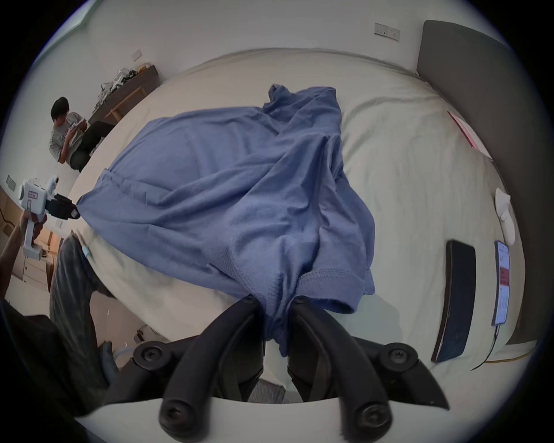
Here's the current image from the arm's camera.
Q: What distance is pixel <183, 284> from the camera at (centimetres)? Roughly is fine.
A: Approx. 16 cm
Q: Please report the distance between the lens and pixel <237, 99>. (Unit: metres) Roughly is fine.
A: Approx. 0.33 m
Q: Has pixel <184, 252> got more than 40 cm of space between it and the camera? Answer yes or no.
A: No
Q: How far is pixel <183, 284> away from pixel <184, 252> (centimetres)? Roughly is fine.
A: Approx. 4 cm
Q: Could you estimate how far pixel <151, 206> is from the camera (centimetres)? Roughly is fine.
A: Approx. 19 cm
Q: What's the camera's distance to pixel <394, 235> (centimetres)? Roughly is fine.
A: Approx. 16 cm
